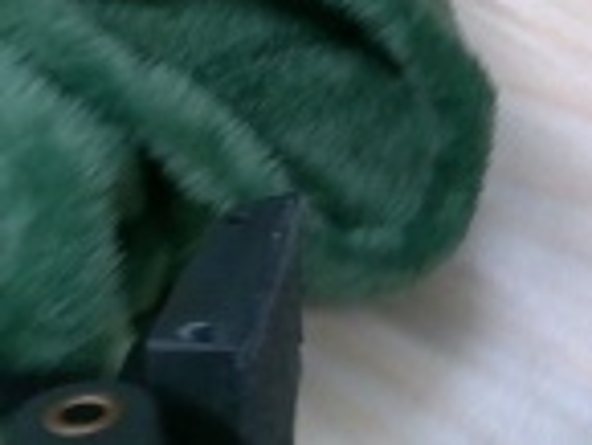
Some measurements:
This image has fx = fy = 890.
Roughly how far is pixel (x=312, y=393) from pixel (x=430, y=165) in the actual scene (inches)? ~1.8 inches
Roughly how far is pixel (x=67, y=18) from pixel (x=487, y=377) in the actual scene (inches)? ~3.7 inches
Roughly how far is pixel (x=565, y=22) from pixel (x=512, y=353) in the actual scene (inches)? ~3.3 inches
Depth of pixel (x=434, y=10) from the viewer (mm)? I'd say 146 millimetres.
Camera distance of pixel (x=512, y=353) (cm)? Maybe 15.9 centimetres.
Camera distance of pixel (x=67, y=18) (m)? The depth is 0.143 metres.
